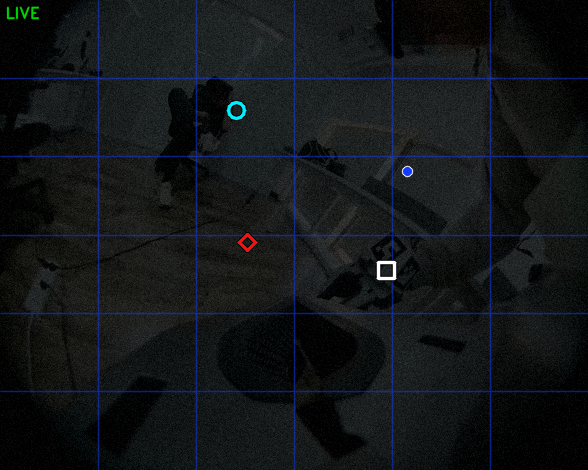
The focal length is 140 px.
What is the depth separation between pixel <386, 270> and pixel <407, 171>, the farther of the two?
95.8 cm.

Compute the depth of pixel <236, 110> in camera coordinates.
149.5 cm.

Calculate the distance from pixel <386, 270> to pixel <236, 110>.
239.3 cm.

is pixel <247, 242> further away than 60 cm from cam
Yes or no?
Yes.

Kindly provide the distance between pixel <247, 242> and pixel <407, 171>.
169.7 cm.

